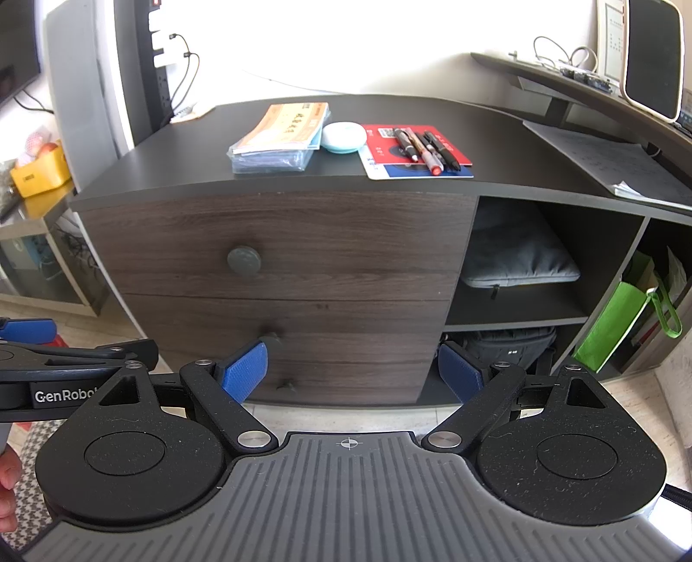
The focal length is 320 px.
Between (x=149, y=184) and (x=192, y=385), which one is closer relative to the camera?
(x=192, y=385)

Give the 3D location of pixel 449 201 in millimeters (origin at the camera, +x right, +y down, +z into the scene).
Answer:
(108, -87, 346)

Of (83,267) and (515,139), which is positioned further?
(83,267)

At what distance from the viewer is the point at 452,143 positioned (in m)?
0.412

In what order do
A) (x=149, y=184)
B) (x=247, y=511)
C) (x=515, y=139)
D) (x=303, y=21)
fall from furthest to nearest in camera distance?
(x=303, y=21) > (x=515, y=139) > (x=149, y=184) > (x=247, y=511)

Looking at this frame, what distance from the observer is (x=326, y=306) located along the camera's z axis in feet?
1.546

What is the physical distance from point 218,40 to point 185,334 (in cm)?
65.6

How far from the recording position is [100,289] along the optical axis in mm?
756

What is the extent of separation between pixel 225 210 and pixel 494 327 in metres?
0.476

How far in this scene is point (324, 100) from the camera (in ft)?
2.063

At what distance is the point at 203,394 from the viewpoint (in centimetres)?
7.3

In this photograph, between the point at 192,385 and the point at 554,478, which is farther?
the point at 192,385

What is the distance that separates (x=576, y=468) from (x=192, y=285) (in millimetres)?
494

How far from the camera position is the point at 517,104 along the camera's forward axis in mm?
653

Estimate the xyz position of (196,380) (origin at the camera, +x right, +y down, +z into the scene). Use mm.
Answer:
(-44, 29, 80)

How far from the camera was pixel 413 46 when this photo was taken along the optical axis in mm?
575

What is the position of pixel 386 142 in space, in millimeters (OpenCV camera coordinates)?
(43, -180, 401)

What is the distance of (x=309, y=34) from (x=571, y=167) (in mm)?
591

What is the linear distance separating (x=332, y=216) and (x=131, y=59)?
620 millimetres

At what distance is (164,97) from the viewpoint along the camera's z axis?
570 mm

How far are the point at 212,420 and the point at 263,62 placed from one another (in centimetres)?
77.8

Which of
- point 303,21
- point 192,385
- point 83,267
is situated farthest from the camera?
point 83,267

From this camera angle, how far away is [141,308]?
1.606 ft
